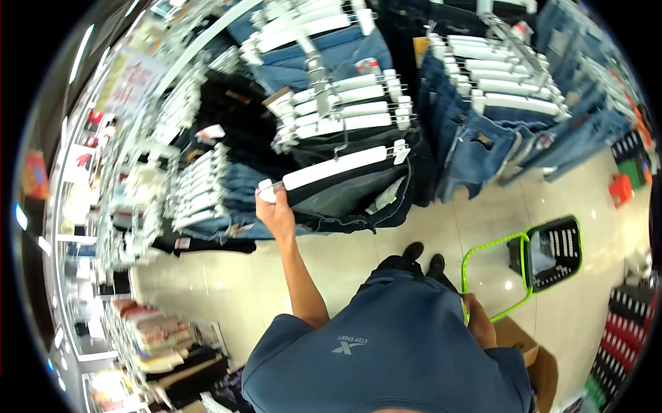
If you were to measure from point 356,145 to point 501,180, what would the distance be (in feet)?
4.850

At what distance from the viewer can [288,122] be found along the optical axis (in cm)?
44.3

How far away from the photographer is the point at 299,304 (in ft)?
1.380

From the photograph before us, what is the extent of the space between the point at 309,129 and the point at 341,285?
1410 mm

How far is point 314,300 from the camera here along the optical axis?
44.1 centimetres

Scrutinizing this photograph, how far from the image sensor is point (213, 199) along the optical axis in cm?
53.2

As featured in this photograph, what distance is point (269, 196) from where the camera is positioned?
378 millimetres

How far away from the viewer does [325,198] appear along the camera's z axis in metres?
0.475

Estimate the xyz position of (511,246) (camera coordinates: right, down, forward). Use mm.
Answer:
(1264, 182, 1196)

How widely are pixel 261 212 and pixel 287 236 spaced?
7.0cm

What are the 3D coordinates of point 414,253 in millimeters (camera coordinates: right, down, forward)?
(493, 213, 1376)

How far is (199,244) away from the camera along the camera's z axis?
37.81 inches

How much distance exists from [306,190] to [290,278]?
0.185 meters

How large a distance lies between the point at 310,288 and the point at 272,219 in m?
0.171

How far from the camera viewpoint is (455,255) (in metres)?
1.403

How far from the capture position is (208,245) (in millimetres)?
1005

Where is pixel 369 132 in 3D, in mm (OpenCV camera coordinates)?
(59, -190, 421)
